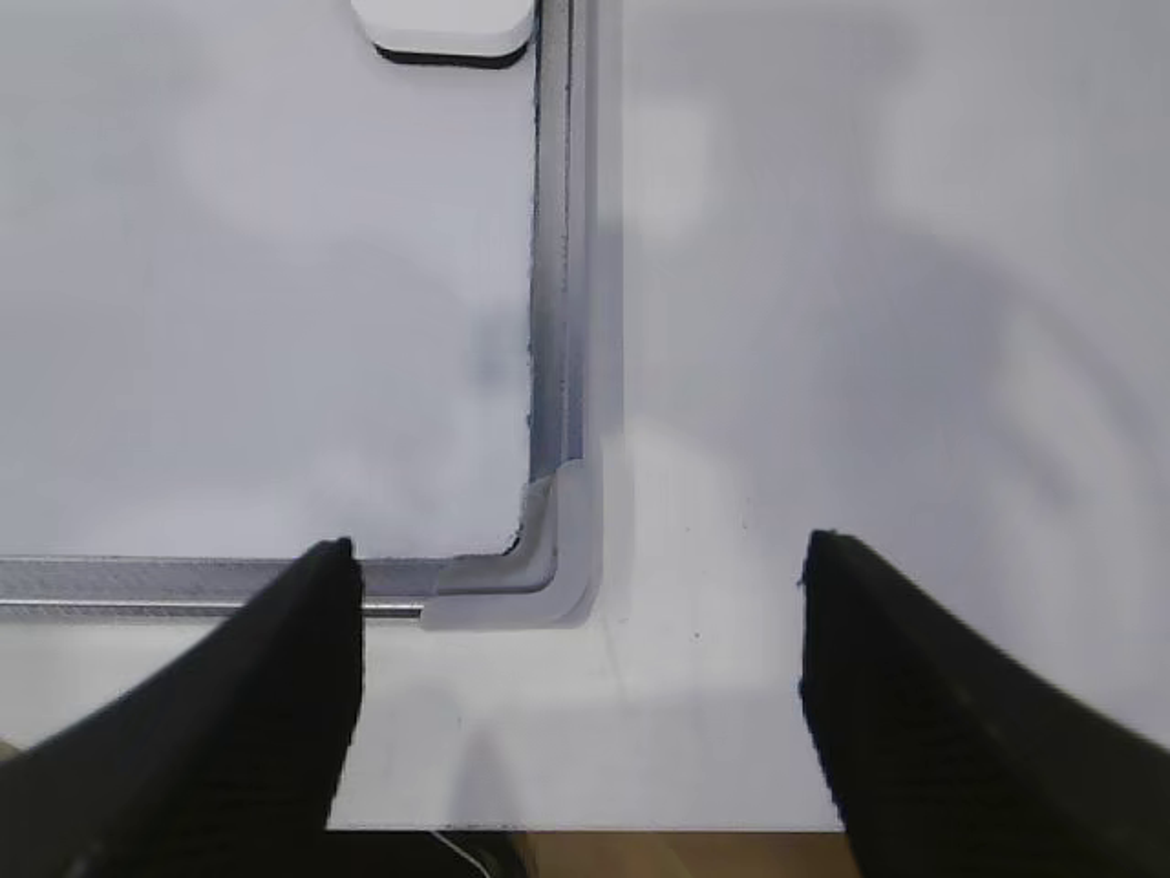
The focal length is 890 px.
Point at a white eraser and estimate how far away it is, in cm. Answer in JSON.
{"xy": [441, 28], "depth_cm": 29.1}
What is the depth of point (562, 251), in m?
0.297
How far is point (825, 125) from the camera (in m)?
0.324
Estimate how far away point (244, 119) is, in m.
0.310
